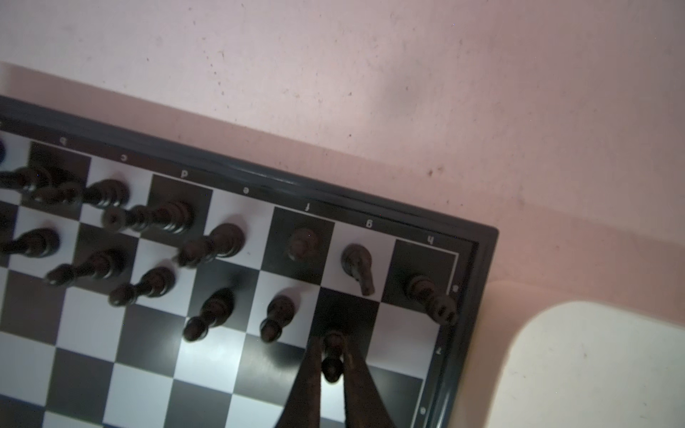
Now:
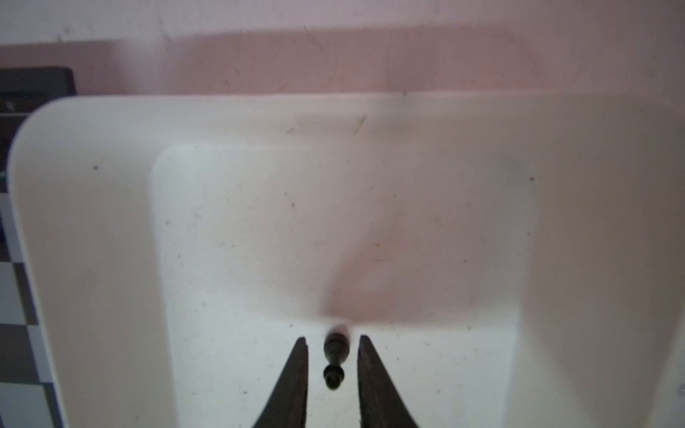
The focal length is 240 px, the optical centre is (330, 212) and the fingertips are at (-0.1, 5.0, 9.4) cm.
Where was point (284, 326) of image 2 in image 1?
out of view
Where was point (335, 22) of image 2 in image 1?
[655, 234]
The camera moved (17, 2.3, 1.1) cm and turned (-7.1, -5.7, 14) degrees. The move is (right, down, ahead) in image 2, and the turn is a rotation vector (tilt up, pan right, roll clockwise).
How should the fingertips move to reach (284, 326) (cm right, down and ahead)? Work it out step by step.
In image 1: out of view, so can't triangulate
Depth by eye ≈ 11.5 cm
Right of the camera ≈ -2.2 cm
Down from the camera ≈ 5.1 cm
Offset = (right, down, depth) - fingertips = (-2.2, 5.1, 11.5) - (-0.1, 5.0, 9.4) = (-2.1, 0.1, 2.1) cm
Would the fingertips close on that exact spot? no
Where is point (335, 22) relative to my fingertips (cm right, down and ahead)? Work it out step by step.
In image 1: (655, 234)
Lens distortion: small
With the camera's turn undone = (655, 234) rotated by (7.1, 5.7, -14) degrees = (732, 109)
Shift in x = 732 - 335 = 397 px
Pixels from centre = 732 - 330 = 402 px
Depth = (focal length * move right - pixels from centre * move ahead) / shift = (240 * 17 - 402 * 1.1) / 397 = (4080 - 442.2) / 397 = 3637.8 / 397 = 9.2 cm
Right of the camera ≈ 0.2 cm
Down from the camera ≈ -6.8 cm
Offset = (right, down, depth) - fingertips = (0.2, -6.8, 9.2) - (-0.1, 5.0, 9.4) = (0.3, -11.8, -0.2) cm
Would the fingertips close on that exact spot? no
